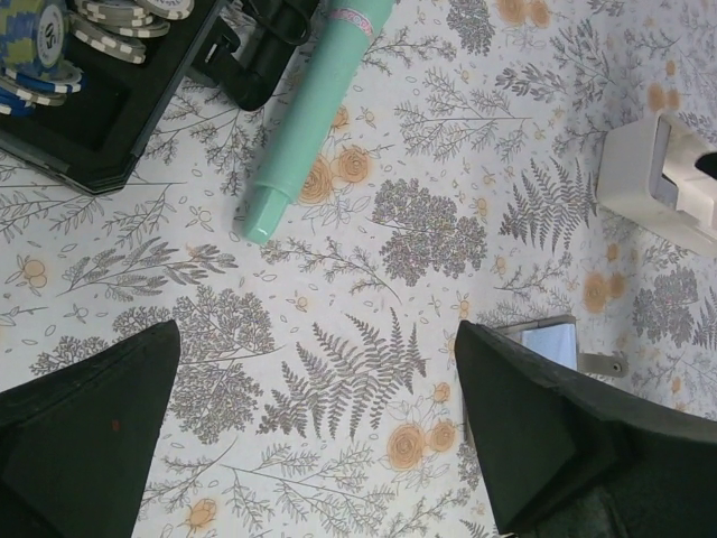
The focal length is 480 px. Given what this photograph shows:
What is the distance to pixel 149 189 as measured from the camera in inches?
11.83

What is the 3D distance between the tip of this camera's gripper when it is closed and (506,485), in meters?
0.066

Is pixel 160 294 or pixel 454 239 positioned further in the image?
pixel 454 239

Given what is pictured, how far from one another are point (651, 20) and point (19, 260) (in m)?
0.715

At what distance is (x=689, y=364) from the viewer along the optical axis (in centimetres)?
66.1

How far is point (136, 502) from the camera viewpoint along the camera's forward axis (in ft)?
0.369

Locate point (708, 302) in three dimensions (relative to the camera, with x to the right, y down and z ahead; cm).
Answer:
(48.0, 4.6, 68.9)

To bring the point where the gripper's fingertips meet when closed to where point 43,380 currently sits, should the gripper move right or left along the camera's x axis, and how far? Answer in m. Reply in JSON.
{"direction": "left", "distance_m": 0.050}

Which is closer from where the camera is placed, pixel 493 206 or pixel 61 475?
pixel 61 475

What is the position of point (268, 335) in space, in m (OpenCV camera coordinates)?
(-0.065, 0.048, 0.344)

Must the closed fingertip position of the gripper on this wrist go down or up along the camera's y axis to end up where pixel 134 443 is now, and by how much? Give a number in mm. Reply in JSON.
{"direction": "down", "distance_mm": 21}

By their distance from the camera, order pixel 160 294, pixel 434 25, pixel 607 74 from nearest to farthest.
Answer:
1. pixel 160 294
2. pixel 434 25
3. pixel 607 74

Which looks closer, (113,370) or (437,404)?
(113,370)

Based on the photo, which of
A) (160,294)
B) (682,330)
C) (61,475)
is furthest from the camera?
(682,330)

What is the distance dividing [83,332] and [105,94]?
0.456 feet

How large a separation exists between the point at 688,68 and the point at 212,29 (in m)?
0.653

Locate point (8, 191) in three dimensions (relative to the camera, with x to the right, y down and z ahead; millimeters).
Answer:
(-199, -44, 260)

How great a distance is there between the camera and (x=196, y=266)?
1.040ft

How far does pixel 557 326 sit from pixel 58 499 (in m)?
0.496

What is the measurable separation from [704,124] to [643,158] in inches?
10.07

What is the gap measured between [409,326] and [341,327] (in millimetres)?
67

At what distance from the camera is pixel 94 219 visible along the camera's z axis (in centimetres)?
28.4

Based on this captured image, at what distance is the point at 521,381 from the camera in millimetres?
103

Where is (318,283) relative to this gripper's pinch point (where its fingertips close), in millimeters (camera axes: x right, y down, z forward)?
(-19, -10, 218)

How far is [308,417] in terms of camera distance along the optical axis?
1.186 feet

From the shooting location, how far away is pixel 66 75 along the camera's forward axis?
0.233 meters

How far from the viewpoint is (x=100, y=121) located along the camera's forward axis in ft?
0.808
